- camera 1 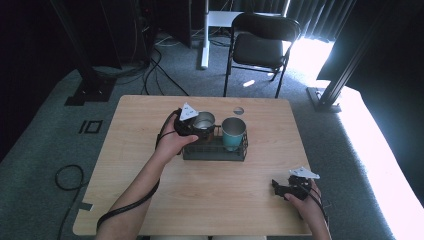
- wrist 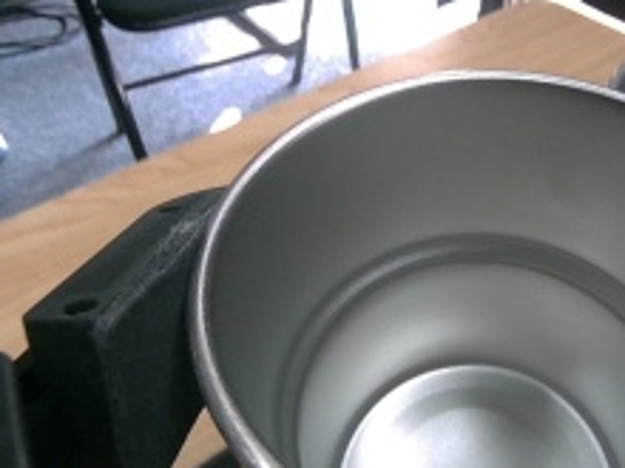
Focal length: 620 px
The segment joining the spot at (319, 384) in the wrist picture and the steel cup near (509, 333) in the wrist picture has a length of 36 millimeters.
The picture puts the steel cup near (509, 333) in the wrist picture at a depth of 109 millimeters.
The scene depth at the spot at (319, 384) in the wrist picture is 102 millimeters.
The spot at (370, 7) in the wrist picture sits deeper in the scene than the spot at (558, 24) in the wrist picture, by 1300 millimeters.
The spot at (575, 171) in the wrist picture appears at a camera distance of 90 millimeters.
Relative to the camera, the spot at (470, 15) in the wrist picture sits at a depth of 1460 millimeters.
